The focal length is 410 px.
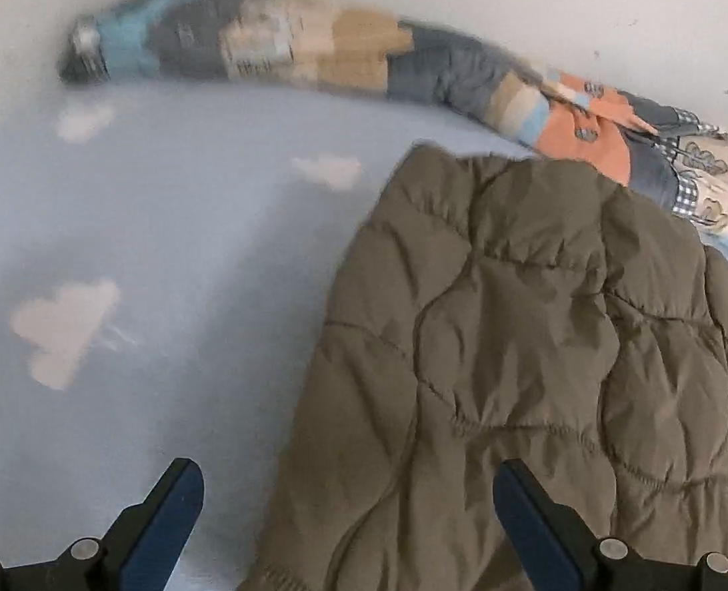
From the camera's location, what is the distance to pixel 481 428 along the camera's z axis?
15.3 centimetres

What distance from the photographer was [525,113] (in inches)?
23.53

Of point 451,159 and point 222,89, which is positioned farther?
point 222,89

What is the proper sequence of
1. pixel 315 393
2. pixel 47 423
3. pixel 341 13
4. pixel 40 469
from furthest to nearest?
pixel 341 13 > pixel 47 423 > pixel 40 469 > pixel 315 393

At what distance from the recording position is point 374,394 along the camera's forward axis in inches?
6.14

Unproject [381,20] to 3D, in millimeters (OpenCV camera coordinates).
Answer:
(39, -540, 672)

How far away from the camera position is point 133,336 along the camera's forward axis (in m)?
0.251

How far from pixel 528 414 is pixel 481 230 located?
111mm

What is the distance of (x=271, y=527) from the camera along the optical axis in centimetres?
12.1

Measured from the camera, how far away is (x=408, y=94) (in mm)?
644

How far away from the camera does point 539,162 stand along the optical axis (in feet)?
0.769

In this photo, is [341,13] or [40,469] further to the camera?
[341,13]

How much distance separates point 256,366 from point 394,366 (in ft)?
0.393

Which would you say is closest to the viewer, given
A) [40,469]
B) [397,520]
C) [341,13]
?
[397,520]

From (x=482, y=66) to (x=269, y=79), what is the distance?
353mm

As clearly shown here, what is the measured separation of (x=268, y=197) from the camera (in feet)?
1.269

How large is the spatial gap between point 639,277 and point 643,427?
0.306ft

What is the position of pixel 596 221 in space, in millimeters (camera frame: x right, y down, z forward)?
(139, -49, 218)

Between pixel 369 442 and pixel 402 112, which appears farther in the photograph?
pixel 402 112

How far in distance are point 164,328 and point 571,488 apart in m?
0.261

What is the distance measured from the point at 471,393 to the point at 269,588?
10.9 centimetres

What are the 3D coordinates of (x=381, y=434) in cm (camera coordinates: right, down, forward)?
(0.7, 5.1, 14.5)

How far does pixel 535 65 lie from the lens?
673 mm
